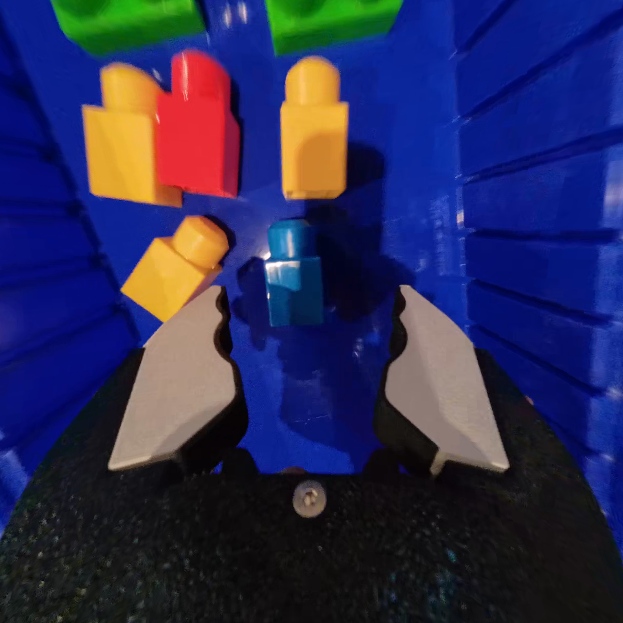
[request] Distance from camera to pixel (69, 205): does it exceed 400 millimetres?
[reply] no
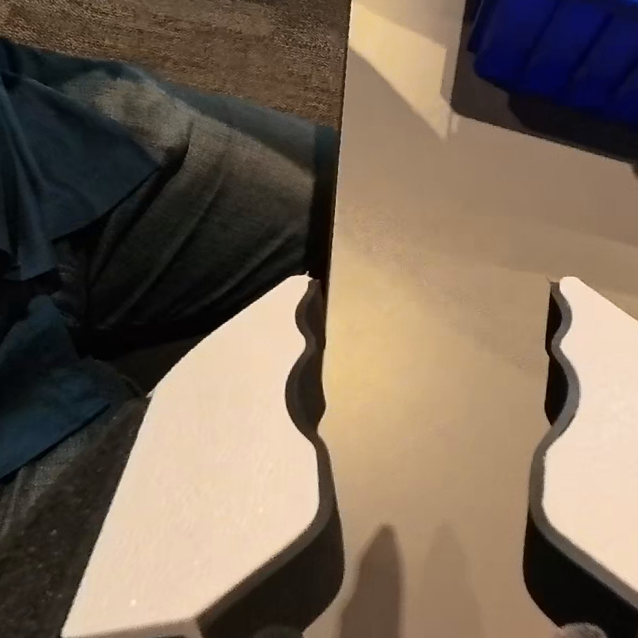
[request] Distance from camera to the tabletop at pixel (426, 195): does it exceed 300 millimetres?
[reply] yes
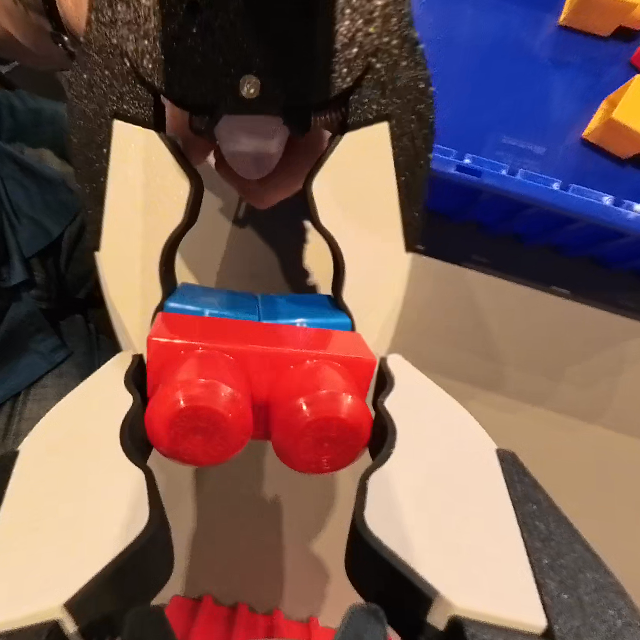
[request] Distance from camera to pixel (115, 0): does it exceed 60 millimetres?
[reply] yes
